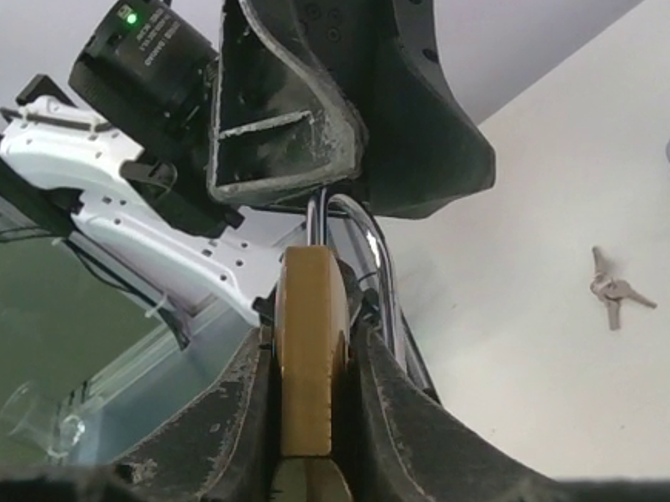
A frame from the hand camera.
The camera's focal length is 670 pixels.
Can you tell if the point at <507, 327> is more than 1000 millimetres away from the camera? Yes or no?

No.

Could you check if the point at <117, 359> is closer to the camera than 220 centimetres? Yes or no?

Yes.

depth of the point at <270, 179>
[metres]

0.237 metres.

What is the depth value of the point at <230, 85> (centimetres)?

25.2 centimetres.

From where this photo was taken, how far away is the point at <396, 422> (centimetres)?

9.1 centimetres.

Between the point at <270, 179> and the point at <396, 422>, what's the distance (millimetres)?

157 millimetres.

